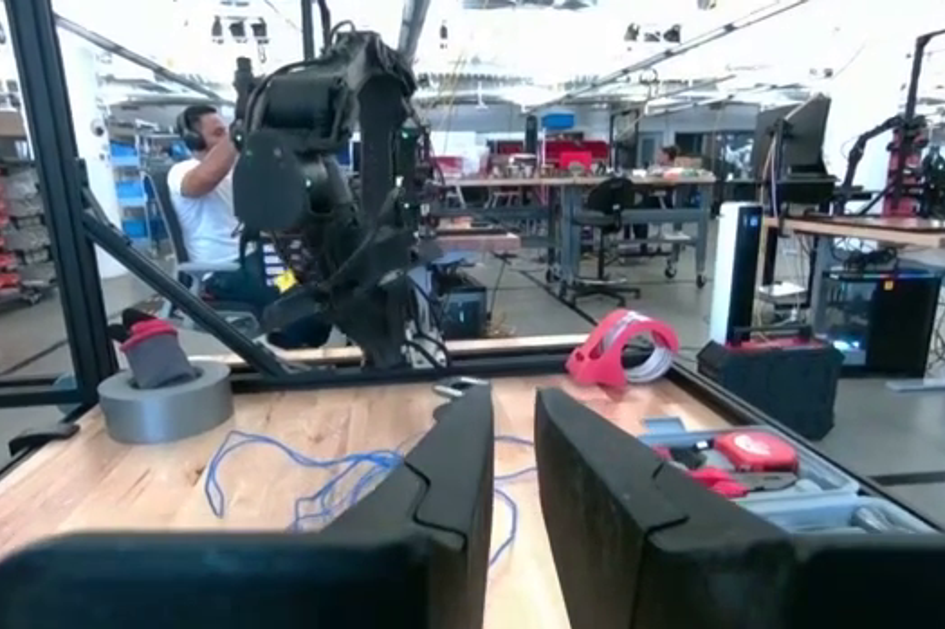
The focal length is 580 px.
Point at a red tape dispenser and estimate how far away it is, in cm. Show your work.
Pixel: (596, 368)
Opposite edges: (578, 348), (678, 348)
Apparent size = 678 - 578 = 100 px
Actual size ≈ 13.1 cm
Depth = focal length · actual size / apparent size = 580 · 13.1 / 100 = 76.0 cm
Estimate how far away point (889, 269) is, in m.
3.09
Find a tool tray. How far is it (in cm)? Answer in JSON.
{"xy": [825, 483], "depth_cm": 46.0}
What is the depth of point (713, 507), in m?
0.06
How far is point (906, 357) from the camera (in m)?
3.05
